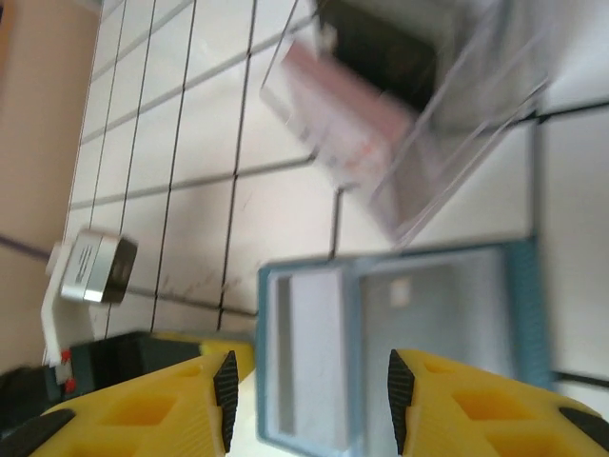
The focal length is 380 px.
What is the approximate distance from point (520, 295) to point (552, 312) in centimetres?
1.2

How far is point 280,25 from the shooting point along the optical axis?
0.908ft

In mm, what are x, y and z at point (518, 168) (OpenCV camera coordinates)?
(89, -26, 155)

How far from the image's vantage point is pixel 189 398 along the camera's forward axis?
0.219ft

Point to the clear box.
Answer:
[400, 125]

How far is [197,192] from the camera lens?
1.053 feet

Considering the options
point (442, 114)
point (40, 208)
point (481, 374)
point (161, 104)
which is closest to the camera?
point (481, 374)

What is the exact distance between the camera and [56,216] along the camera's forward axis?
610 mm

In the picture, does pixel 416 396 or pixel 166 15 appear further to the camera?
pixel 166 15

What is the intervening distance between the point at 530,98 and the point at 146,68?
42.3 cm

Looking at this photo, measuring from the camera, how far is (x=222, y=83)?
31.9cm

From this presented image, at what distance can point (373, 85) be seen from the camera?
5.97 inches

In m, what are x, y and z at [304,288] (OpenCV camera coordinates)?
(0.000, 0.031, 0.214)

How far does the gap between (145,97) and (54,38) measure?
345 millimetres

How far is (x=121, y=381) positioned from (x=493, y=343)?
186mm

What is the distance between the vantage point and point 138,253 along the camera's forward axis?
37.9 centimetres

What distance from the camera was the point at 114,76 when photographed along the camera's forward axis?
512 millimetres

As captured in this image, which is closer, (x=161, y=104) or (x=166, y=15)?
(x=161, y=104)
